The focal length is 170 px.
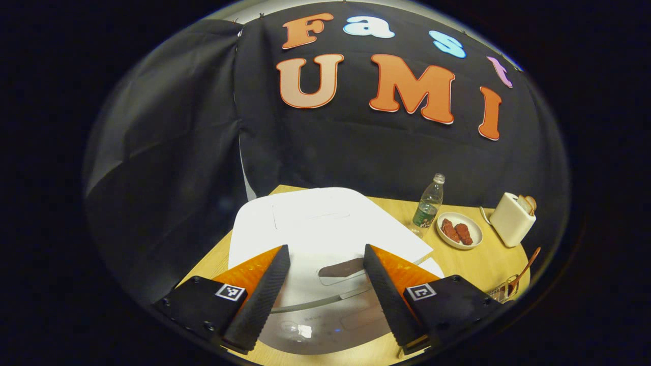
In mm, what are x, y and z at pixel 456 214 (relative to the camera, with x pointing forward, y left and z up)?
(462, -505, -132)

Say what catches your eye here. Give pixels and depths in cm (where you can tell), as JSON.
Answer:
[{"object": "spoon", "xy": [524, 272]}, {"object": "dark button", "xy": [342, 268], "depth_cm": 14.4}, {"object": "white rice cooker", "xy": [325, 223], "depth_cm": 22.8}]

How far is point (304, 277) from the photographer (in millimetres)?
132

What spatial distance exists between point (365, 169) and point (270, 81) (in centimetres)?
66.9

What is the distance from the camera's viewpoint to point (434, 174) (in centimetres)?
59.3

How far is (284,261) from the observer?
0.431ft

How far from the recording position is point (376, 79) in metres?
0.479

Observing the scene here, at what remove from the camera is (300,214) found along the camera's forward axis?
0.250 meters

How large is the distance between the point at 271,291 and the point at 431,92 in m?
0.756

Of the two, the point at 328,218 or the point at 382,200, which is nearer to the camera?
the point at 328,218

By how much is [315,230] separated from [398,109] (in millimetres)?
585

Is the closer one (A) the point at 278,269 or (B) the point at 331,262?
(A) the point at 278,269

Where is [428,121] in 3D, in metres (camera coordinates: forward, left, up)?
(0.499, -0.408, 0.284)

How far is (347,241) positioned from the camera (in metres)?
0.189

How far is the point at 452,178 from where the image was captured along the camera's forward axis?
1.865ft

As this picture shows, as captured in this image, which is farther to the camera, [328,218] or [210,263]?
[210,263]

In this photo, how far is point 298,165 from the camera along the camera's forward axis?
2.568 feet

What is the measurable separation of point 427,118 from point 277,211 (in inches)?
25.17
